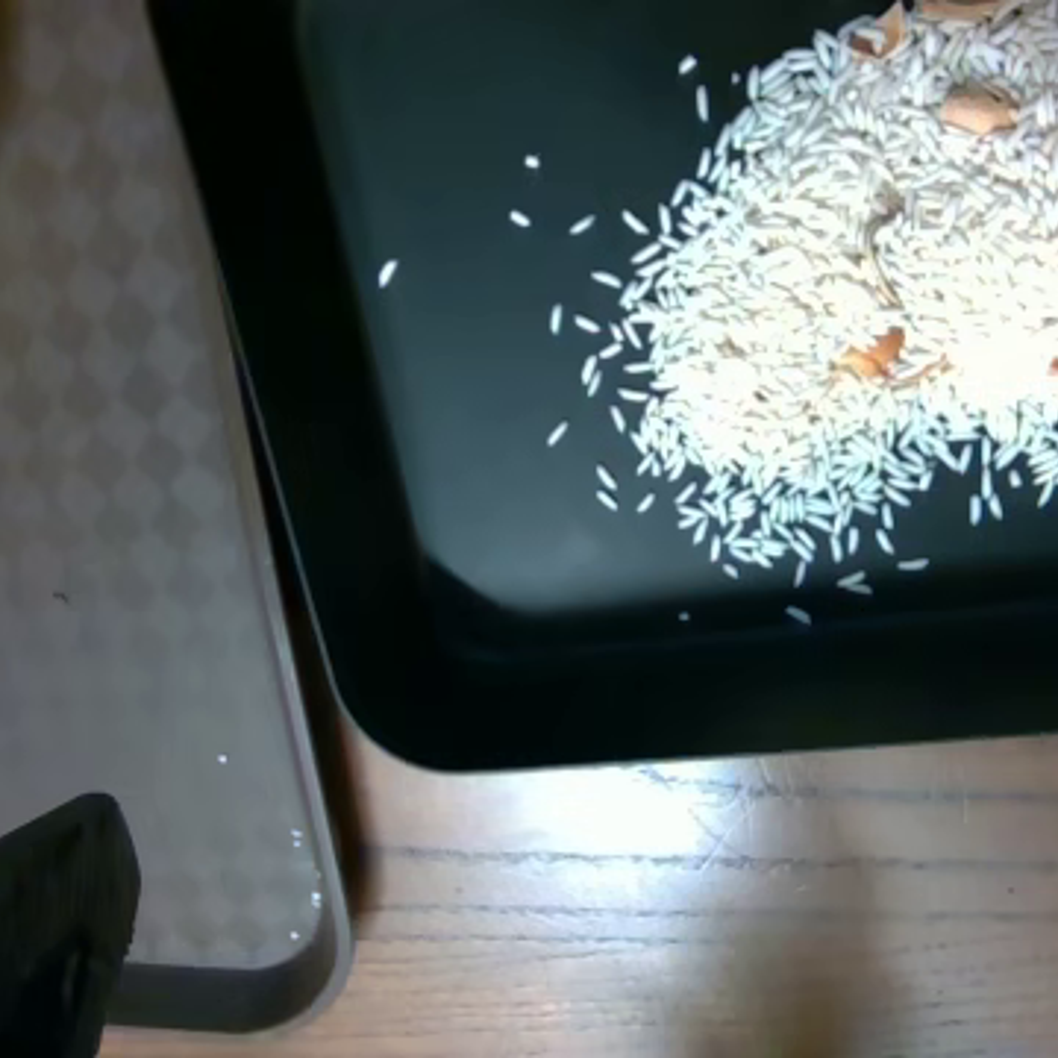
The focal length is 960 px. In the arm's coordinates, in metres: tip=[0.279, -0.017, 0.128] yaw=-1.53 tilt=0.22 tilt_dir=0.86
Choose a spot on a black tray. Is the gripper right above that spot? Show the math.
Black tray: pixel (368, 107)
Where the gripper would land: (681, 511)
Offset right in the image ≈ -0.072 m
Offset up in the image ≈ 0.090 m
Image right, in the arm's axes = (cos(yaw), sin(yaw)) = (cos(-1.53), sin(-1.53)) = (0.041, -0.999)
Image up, in the arm's axes = (-sin(yaw), cos(yaw)) = (0.999, 0.041)
Move = offset right × image right + offset up × image up = -0.072 × (0.041, -0.999) + 0.090 × (0.999, 0.041) = (0.087, 0.076) m
Target = tip + move = (0.279, -0.017) + (0.087, 0.076) = (0.366, 0.059) m
Length of the move = √(0.087² + 0.076²) = 0.116 m
Lined up (within 0.02 m)? 0.116 ≥ 0.02, so no
